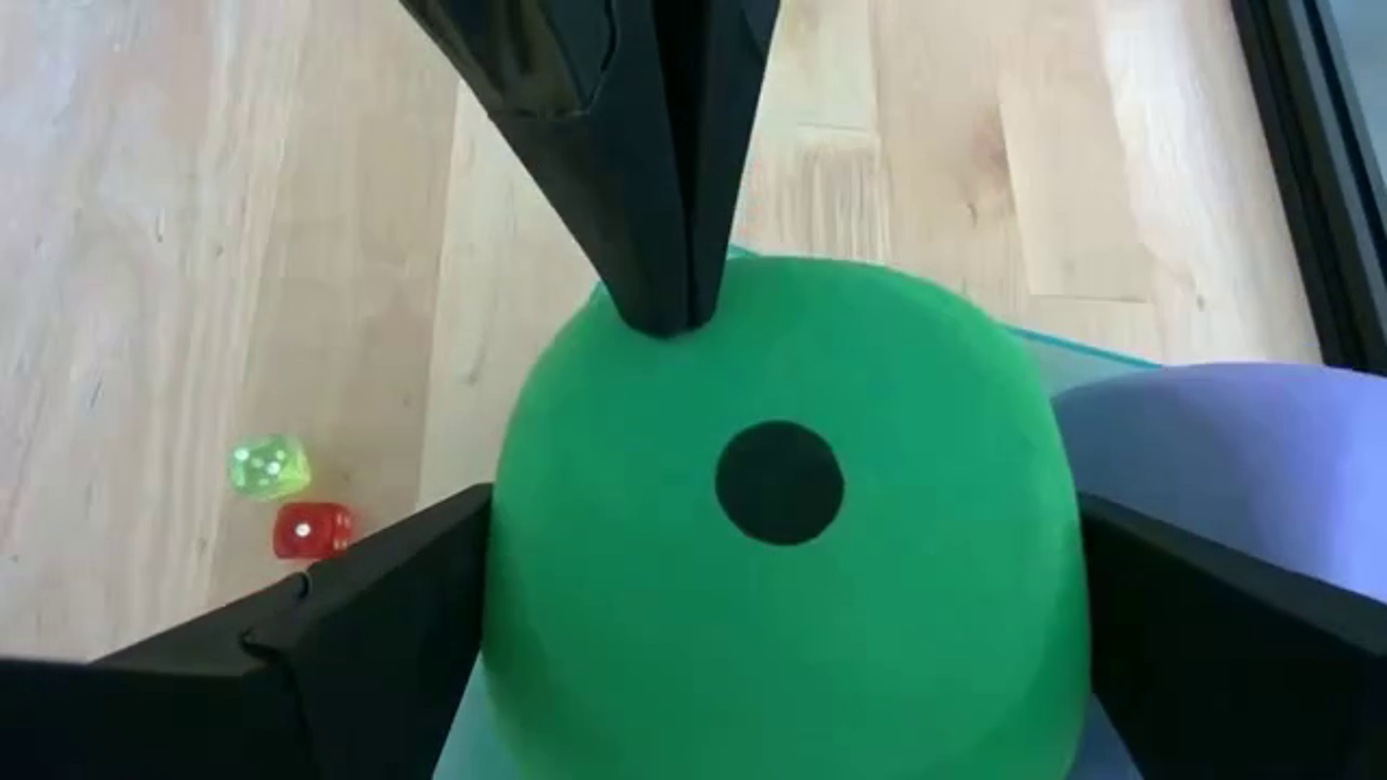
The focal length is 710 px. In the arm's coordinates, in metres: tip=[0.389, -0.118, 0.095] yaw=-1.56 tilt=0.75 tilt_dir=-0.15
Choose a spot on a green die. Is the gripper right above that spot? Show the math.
Green die: at (783, 521)
Going straight down, the gripper lands at: (766, 514)
Gap right in the image ≈ -0.005 m (measured in the arm's xy plane; from this camera angle, the point appears right of the landing spot)
Gap up in the image ≈ -0.007 m
Image right, in the arm's axes = (cos(yaw), sin(yaw)) = (cos(-1.56), sin(-1.56)) = (0.011, -1.000)
Image up, in the arm's axes = (-sin(yaw), cos(yaw)) = (1.000, 0.011)
Move = gap right × image right + gap up × image up = -0.005 × (0.011, -1.000) + (-0.007) × (1.000, 0.011) = (-0.007, 0.005) m
New position = tip + move = (0.389, -0.118) + (-0.007, 0.005) = (0.382, -0.113) m
Distance to move = √((-0.007)² + 0.005²) = 0.009 m
Lined up (within 0.02 m)? 0.009 < 0.02, so yes
